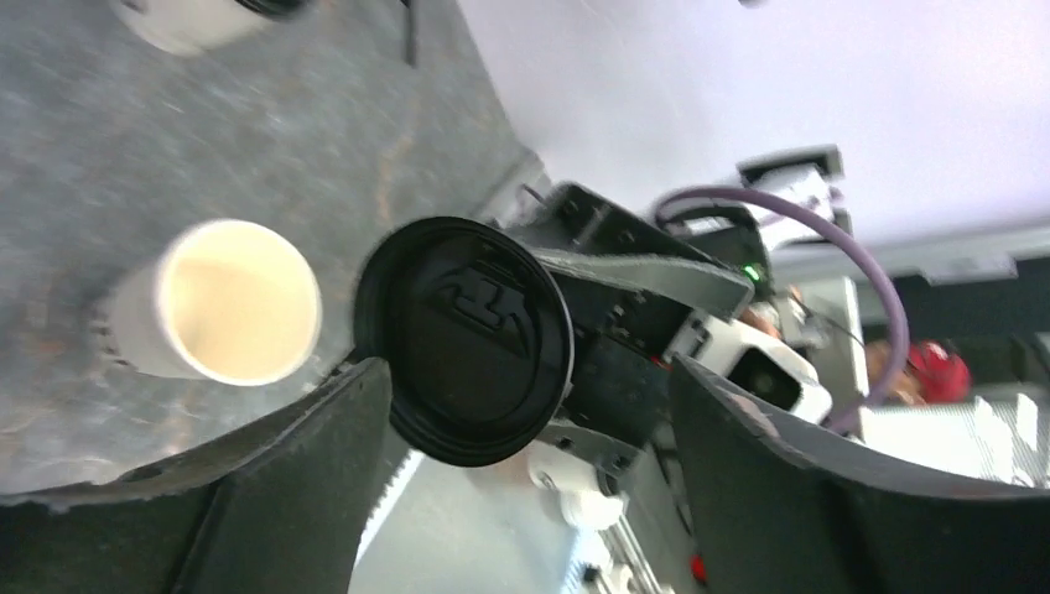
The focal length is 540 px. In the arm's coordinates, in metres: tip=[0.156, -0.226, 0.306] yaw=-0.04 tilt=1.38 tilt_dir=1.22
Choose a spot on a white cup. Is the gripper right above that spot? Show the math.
White cup: pixel (209, 316)
Spot straight below the gripper: (87, 426)
Gap right in the picture ~ 0.046 m
Gap up in the picture ~ 0.074 m
Picture right, in the arm's axes = (cos(yaw), sin(yaw)) = (cos(-0.04), sin(-0.04)) = (0.999, -0.040)
Picture up, in the arm's axes = (-sin(yaw), cos(yaw)) = (0.040, 0.999)
Move = gap right * picture right + gap up * picture up = 0.046 * (0.999, -0.040) + 0.074 * (0.040, 0.999) = (0.049, 0.072) m
Goal = tip + move = (0.156, -0.226) + (0.049, 0.072) = (0.205, -0.154) m
Length of the move = sqrt(0.049**2 + 0.072**2) = 0.087 m
Lined up (within 0.02 m)? 0.087 >= 0.02, so no
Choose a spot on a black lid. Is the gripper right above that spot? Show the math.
Black lid: pixel (461, 312)
Spot straight below the gripper: (87, 426)
Gap right in the picture ~ 0.023 m
Gap up in the picture ~ 0.029 m
Picture right, in the arm's axes = (cos(yaw), sin(yaw)) = (cos(-0.04), sin(-0.04)) = (0.999, -0.040)
Picture up, in the arm's axes = (-sin(yaw), cos(yaw)) = (0.040, 0.999)
Move = gap right * picture right + gap up * picture up = 0.023 * (0.999, -0.040) + 0.029 * (0.040, 0.999) = (0.024, 0.028) m
Goal = tip + move = (0.156, -0.226) + (0.024, 0.028) = (0.180, -0.198) m
Length of the move = sqrt(0.024**2 + 0.028**2) = 0.037 m
Lined up (within 0.02 m)? 0.037 >= 0.02, so no
